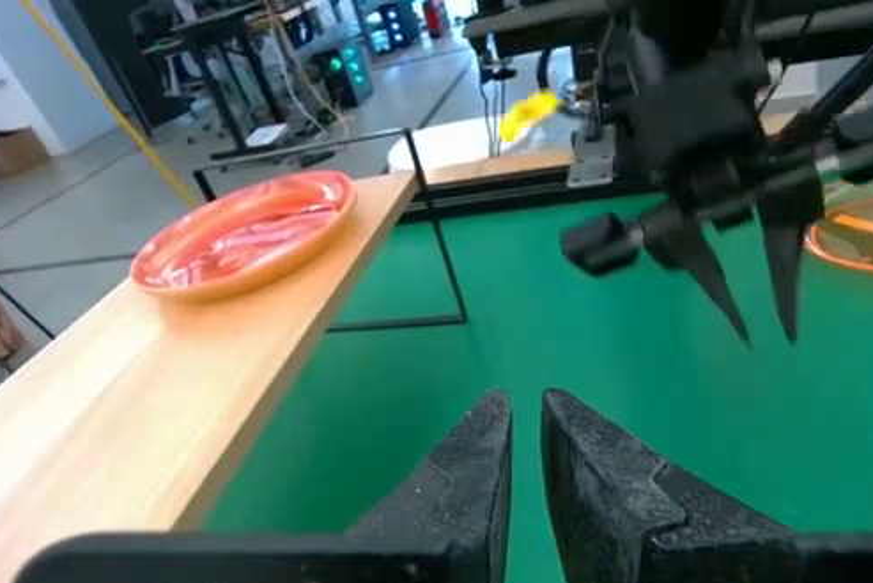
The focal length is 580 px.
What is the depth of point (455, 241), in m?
0.669
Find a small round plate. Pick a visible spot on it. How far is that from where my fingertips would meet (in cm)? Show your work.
Where the fingertips would meet: pixel (529, 424), depth ≈ 11.0 cm
Small round plate: pixel (252, 233), depth ≈ 40.5 cm
Forward = object depth − fingertip depth = 40.5 − 11.0 = 29.5 cm
Right of the fingertips ≈ -16.8 cm
Down from the fingertips ≈ -8.4 cm
Distance = √(forward² + right² + down²) = √(29.5² + (-16.8)² + (-8.4)²) = 35.0 cm
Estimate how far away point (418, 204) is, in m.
0.735
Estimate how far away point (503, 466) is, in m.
0.078
